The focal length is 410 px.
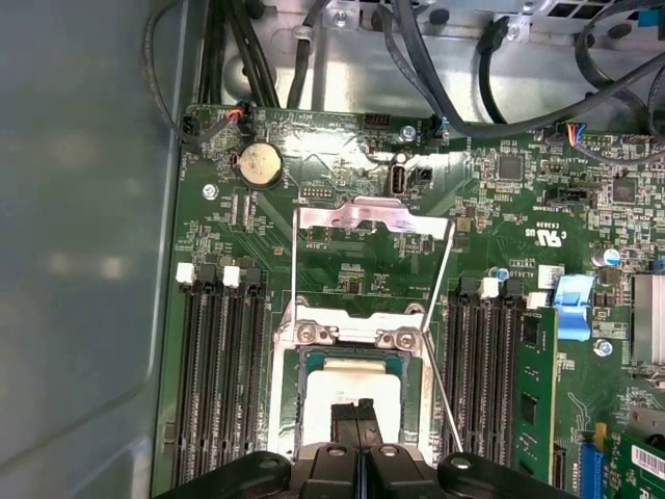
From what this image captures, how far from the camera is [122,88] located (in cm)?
14.5

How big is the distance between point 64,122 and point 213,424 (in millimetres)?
140

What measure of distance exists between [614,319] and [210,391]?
0.646 feet

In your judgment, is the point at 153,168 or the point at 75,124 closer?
the point at 75,124

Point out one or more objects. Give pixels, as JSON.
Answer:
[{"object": "cpu cover", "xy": [374, 214]}]

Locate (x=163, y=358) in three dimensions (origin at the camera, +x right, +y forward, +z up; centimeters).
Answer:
(-7.8, 19.3, -4.9)

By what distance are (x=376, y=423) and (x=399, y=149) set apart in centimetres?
12.8

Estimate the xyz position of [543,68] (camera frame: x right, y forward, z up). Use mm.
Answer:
(116, 222, 101)

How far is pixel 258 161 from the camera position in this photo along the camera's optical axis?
19.5cm

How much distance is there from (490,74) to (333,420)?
0.633 feet

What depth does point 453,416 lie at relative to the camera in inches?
7.57

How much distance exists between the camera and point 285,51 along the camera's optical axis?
22.3cm

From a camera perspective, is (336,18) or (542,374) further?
(336,18)

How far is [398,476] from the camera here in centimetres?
9.5

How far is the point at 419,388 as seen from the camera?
19.3 cm

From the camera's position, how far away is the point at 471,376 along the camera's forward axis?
193 mm

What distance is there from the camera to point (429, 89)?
0.163 m

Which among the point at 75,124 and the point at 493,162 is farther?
the point at 493,162
